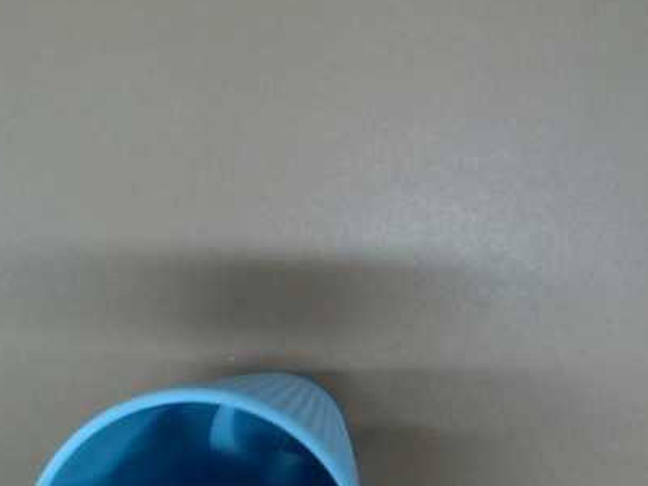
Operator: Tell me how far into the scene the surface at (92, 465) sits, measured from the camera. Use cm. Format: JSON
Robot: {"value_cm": 17.1}
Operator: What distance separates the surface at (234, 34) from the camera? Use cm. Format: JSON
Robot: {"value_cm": 25.7}
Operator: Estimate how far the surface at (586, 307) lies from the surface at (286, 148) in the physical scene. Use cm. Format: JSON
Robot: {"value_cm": 13.5}
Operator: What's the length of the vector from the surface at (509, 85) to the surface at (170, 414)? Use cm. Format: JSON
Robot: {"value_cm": 17.9}
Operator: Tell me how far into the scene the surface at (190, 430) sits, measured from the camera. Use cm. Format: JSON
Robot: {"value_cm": 24.0}
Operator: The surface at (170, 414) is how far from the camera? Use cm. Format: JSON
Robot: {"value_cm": 22.6}
